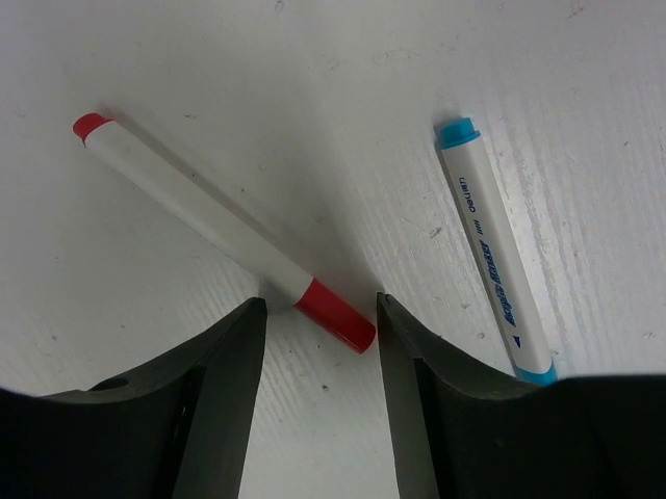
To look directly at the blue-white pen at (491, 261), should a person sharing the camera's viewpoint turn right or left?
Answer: right
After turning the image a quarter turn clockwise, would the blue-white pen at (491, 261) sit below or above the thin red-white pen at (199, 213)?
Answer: below
